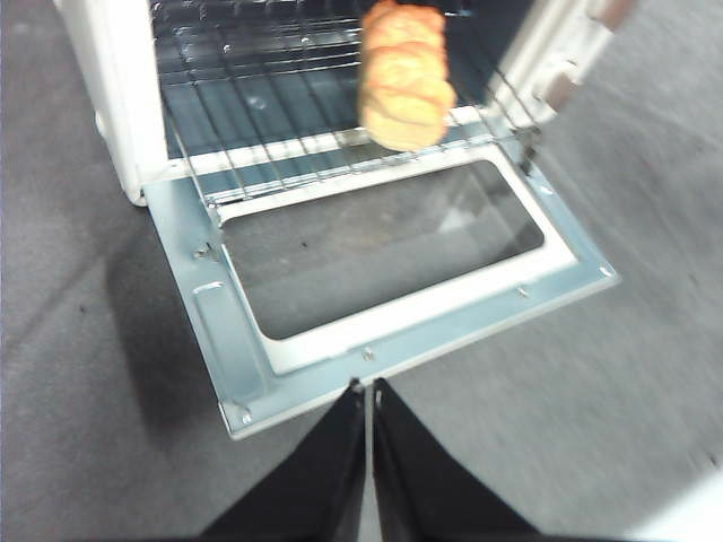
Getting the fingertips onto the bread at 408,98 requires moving 2 cm right, 6 cm up and 22 cm forward.
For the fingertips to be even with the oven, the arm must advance 24 cm.
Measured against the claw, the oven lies left.
